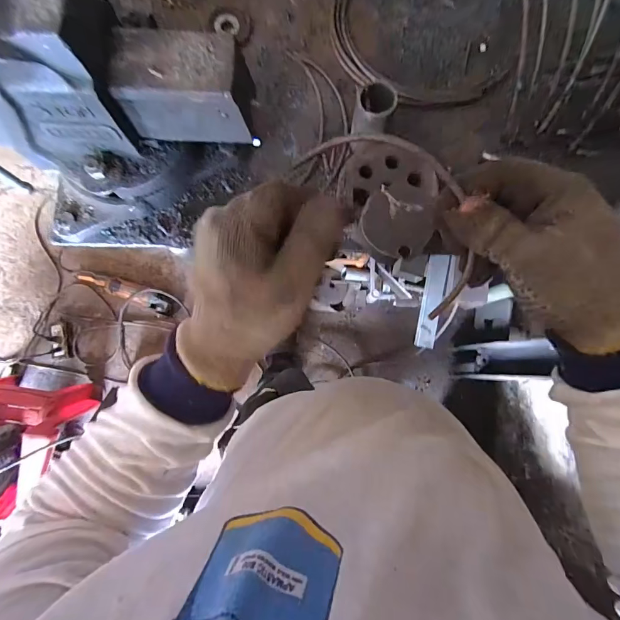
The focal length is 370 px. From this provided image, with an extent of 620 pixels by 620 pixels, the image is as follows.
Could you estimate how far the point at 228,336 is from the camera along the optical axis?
0.751 feet

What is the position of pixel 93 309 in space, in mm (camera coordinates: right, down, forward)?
(-815, -4, 1381)

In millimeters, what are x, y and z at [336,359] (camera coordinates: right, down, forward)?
(95, 176, 1306)

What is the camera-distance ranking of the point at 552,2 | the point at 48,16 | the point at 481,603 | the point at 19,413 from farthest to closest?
the point at 19,413 > the point at 552,2 > the point at 48,16 > the point at 481,603

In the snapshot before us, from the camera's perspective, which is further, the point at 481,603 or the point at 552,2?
the point at 552,2

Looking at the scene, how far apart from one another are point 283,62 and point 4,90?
1.005ft

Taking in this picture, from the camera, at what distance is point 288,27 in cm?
47.6

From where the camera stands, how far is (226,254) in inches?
8.34

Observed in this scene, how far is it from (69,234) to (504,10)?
0.60m

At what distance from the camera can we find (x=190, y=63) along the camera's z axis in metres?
0.32

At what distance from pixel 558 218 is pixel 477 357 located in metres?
1.00

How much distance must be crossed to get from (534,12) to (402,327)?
1006 mm

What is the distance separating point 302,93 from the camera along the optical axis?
46.1 centimetres

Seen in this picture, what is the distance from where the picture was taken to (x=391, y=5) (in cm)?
47.3

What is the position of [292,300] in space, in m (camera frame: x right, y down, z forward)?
(-0.010, -0.005, 0.215)

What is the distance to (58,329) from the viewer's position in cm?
128.5

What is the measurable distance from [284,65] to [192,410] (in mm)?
440

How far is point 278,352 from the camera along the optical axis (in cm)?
126.0

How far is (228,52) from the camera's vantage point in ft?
1.07

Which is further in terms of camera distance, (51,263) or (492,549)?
(51,263)

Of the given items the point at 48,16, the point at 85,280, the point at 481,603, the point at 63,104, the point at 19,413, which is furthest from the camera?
the point at 85,280

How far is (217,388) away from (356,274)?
1.06 metres

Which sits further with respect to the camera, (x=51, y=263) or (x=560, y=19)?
(x=51, y=263)
